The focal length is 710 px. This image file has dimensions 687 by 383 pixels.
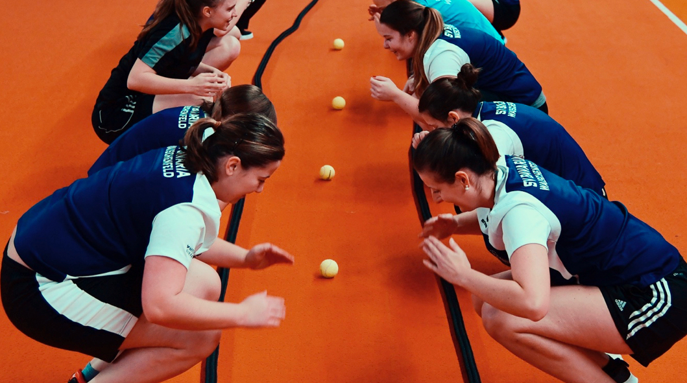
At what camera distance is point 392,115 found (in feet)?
15.9

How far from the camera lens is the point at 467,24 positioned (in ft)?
13.8

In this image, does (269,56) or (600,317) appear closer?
(600,317)

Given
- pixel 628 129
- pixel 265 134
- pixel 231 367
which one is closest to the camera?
pixel 265 134

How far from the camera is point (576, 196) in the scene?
2.37 meters

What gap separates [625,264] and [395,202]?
5.46ft

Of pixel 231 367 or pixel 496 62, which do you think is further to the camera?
pixel 496 62

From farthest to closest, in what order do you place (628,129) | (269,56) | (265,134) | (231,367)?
(269,56) > (628,129) > (231,367) > (265,134)

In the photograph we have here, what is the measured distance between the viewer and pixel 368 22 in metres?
6.33

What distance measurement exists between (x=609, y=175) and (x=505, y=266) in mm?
1107

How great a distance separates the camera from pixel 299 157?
169 inches

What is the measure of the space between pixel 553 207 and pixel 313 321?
1.25 m

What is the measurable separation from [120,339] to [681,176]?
3277mm

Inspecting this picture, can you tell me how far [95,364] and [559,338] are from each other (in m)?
1.63

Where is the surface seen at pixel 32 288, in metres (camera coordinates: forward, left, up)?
(2.21, 0.96, -0.30)

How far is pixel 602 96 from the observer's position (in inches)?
198

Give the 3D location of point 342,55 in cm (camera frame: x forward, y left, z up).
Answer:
(565, 1, 109)

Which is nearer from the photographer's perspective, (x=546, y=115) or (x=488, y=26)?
(x=546, y=115)

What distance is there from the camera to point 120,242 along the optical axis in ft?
7.15

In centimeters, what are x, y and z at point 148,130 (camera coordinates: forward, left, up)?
(293, 81, 25)

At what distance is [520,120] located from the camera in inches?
120

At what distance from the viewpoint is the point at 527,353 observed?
2.49 m

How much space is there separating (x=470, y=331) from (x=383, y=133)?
1.84 meters
